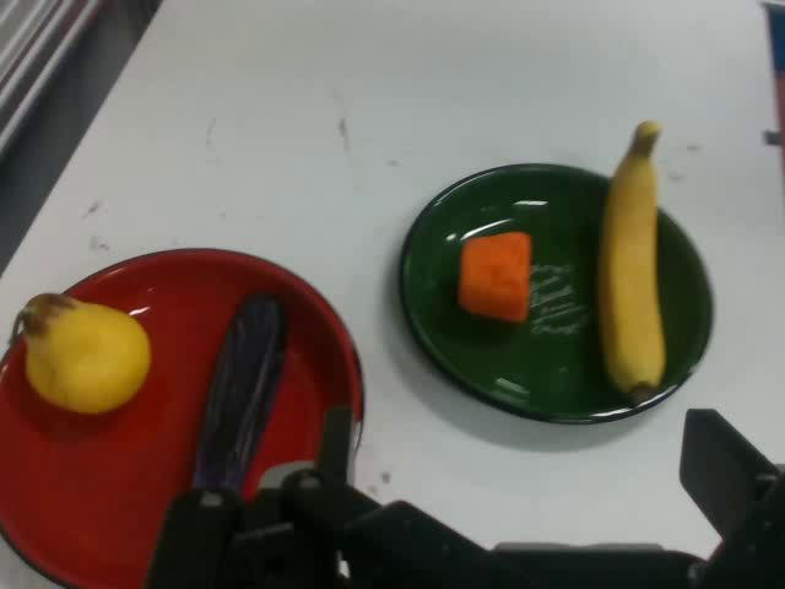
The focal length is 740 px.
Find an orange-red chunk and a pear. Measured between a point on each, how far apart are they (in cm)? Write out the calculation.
Orange-red chunk: at (497, 276), depth ≈ 49.0 cm
Pear: at (85, 356), depth ≈ 45.0 cm
Offset in the image plane ≈ 25.9 cm
Depth offset = 49.0 - 45.0 = 4.0 cm
Total distance = √(offset in the image plane² + depth offset²) = √(25.9² + 4.0²) = 26.2 cm
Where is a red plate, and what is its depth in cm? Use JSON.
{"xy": [149, 492], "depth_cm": 46.9}
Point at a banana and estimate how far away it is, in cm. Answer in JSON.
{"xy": [632, 258], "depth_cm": 51.5}
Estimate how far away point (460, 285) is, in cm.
50.2
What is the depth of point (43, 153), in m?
0.694
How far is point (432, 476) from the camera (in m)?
0.478
